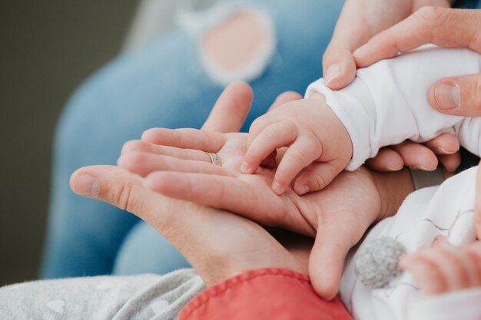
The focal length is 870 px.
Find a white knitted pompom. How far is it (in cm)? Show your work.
Position in the image: (379, 262)
Edge pixels: (362, 282), (397, 241)
Apparent size = sqrt((397 - 362)^2 + (282 - 241)^2) = 54 px
Real size: about 3.0 cm
Depth = focal length * real size / apparent size = 870 * 3.0 / 54 = 48.3 cm
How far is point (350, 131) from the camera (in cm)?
53.0
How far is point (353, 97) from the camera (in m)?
0.541
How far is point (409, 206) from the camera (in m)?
0.537
